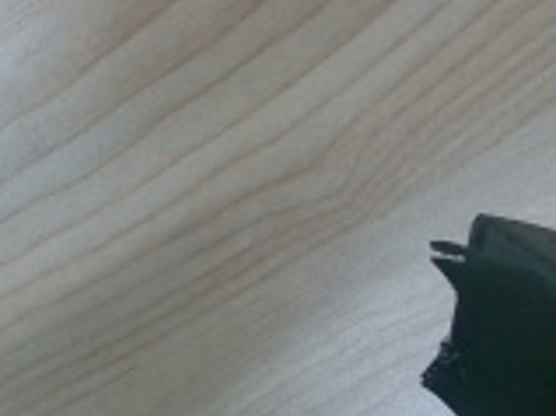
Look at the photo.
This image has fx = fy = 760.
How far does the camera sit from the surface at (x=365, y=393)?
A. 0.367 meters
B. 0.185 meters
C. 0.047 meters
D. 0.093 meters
B.
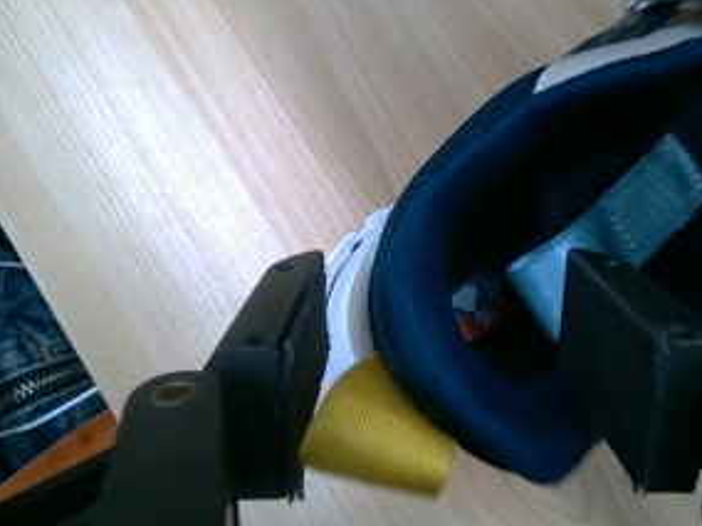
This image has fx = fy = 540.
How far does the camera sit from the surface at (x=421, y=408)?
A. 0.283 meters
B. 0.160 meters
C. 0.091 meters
C.
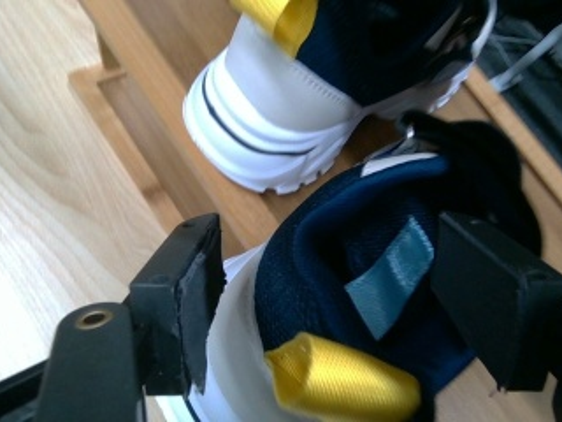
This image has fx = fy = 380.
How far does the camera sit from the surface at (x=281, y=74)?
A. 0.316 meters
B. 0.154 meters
B.
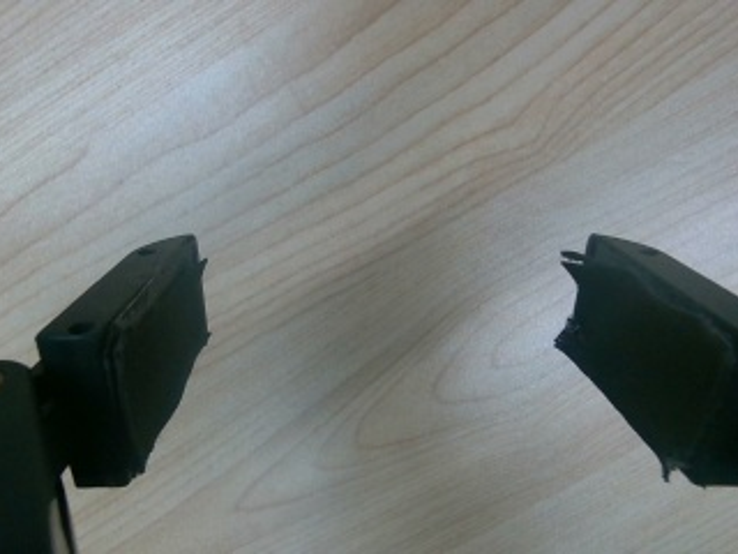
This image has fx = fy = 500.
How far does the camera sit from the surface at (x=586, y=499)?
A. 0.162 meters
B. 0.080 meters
A.
